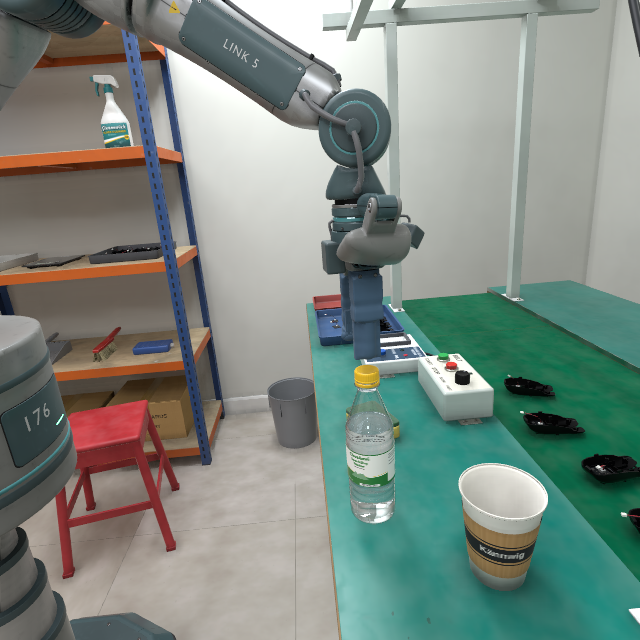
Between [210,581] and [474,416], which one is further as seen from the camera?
[210,581]

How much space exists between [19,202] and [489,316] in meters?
2.13

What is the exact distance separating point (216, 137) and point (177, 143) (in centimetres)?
17.9

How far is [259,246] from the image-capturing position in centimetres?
215.7

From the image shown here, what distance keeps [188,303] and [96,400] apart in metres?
0.66

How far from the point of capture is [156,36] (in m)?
0.45

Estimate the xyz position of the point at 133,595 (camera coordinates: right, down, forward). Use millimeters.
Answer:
(-589, 869, 1365)

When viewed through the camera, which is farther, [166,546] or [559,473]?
[166,546]

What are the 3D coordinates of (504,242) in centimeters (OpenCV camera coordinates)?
(94.7, -39.8, 222.2)

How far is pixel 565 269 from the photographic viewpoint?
2.28 m

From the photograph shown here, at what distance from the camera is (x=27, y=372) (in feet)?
2.12

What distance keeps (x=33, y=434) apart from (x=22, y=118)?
1.89 metres

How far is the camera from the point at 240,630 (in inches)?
48.46

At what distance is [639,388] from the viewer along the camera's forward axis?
89.9cm

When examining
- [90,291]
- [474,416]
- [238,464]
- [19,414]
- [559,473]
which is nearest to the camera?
[19,414]

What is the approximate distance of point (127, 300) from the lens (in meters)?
2.20

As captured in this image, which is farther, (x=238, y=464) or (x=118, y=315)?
(x=118, y=315)

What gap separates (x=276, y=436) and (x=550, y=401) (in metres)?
1.52

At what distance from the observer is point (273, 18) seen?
6.133 feet

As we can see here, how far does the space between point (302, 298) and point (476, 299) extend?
93.1 centimetres

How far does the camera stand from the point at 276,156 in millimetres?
2036

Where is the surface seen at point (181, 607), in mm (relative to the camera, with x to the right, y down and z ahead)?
(-420, 873, 1313)

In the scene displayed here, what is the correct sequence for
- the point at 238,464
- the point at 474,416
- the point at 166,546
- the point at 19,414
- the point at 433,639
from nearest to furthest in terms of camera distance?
the point at 433,639
the point at 19,414
the point at 474,416
the point at 166,546
the point at 238,464
